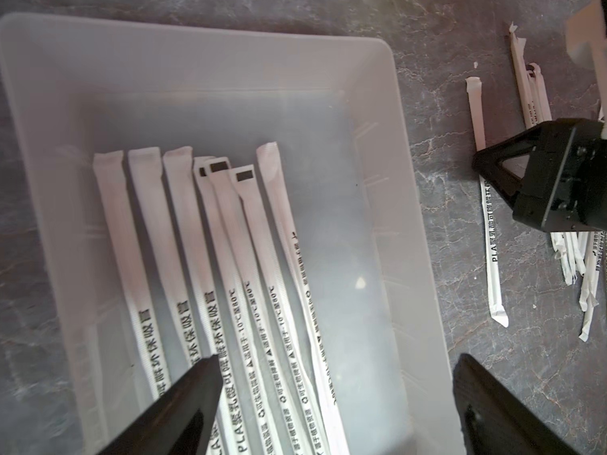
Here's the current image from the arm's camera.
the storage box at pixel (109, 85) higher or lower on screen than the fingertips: higher
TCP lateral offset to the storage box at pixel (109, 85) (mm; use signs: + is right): -125
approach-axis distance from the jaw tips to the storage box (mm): 102
